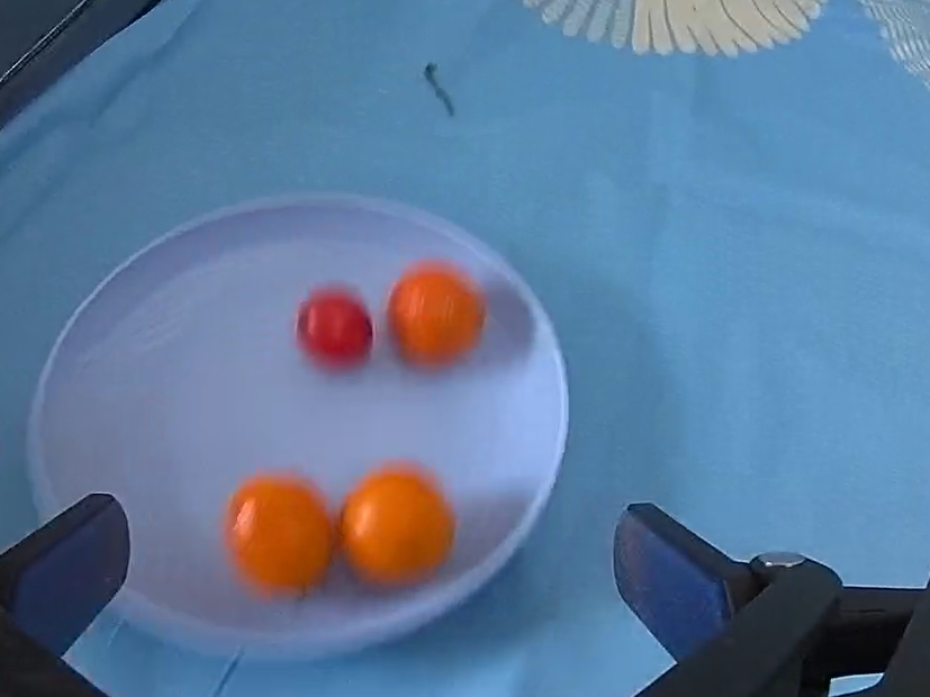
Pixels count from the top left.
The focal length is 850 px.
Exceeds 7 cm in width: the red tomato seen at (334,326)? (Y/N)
N
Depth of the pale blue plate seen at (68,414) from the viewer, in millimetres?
About 304 mm
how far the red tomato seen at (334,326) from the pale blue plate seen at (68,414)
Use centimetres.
About 10.7 cm
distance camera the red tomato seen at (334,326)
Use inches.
About 12.5 in
